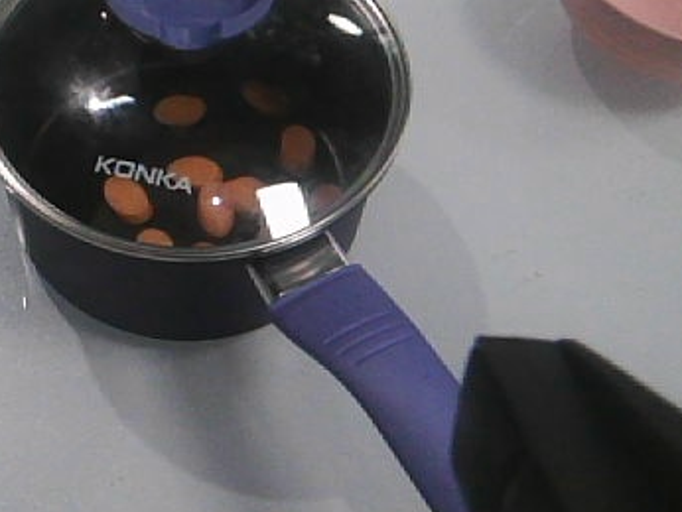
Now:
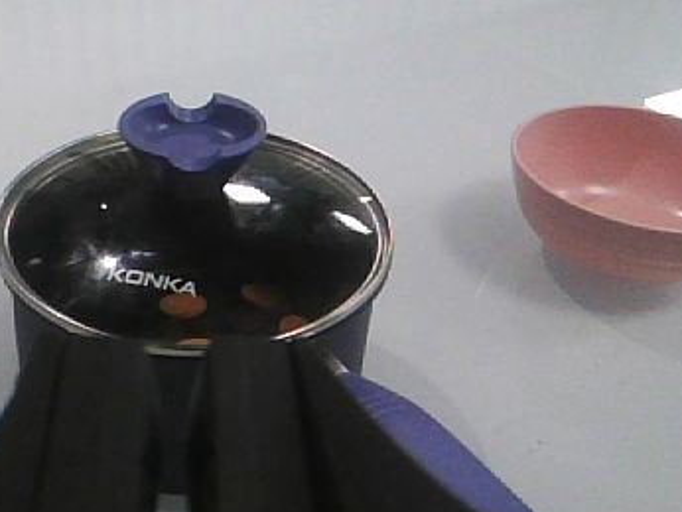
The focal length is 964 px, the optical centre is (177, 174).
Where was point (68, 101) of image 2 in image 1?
out of view
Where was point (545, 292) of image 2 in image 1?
[567, 85]
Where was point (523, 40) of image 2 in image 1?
out of view
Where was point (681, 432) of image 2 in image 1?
[681, 258]
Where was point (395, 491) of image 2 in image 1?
on the gripper
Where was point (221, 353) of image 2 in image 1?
on the gripper
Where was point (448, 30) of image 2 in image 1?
out of view
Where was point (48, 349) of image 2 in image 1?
on the gripper
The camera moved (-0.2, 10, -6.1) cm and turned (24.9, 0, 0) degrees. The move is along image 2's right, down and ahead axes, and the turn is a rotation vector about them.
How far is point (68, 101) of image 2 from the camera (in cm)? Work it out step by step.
In image 1: out of view, so can't triangulate
Depth by eye: about 70.4 cm
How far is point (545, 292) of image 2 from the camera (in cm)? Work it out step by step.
In image 1: (567, 85)
Lens distortion: small
Without the rotation = (567, 85) rotated by (-24.9, 0, 0) degrees = (589, 518)
Disparity in y = 518 - 292 = 226 px
Pixels from centre = 518 - 174 = 344 px
Depth = (focal length * move down - pixels from centre * move ahead) / disparity = (964 * 10 - 344 * (-6.1)) / 226 = (9640 - (-2098.4)) / 226 = 11738.4 / 226 = 51.9 cm
